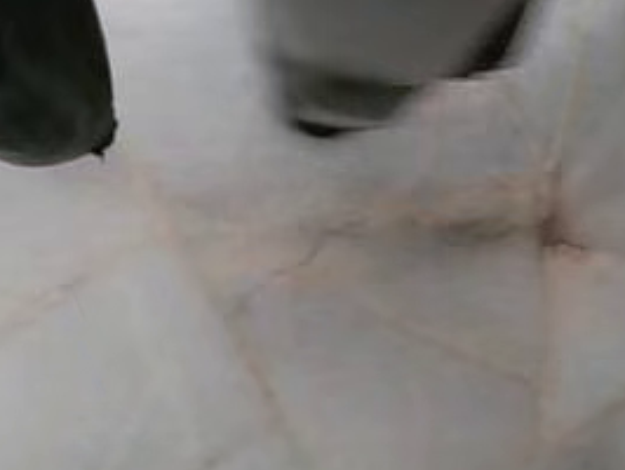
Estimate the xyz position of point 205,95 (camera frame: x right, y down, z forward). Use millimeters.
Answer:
(-68, -89, 605)

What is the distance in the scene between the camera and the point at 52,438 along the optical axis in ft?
1.982

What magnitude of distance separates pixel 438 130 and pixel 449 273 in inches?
3.68

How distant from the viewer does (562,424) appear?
0.604m

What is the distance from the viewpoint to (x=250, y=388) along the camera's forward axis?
60.3 centimetres

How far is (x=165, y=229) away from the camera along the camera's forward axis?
605 mm

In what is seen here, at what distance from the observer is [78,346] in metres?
0.605

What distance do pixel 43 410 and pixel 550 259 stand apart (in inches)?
13.38

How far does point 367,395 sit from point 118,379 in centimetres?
15.9

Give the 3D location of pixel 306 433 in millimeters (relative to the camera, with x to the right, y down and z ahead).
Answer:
(-3, 127, 603)

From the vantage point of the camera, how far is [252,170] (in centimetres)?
60.6

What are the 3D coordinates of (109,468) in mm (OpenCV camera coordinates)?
(-128, 148, 603)

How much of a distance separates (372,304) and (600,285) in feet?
0.499

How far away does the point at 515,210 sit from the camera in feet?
1.990

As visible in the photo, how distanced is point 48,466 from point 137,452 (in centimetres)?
5.7

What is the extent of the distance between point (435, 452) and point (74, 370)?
0.236 m

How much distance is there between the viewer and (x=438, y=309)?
0.607 m

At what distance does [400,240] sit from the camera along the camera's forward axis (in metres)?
0.609
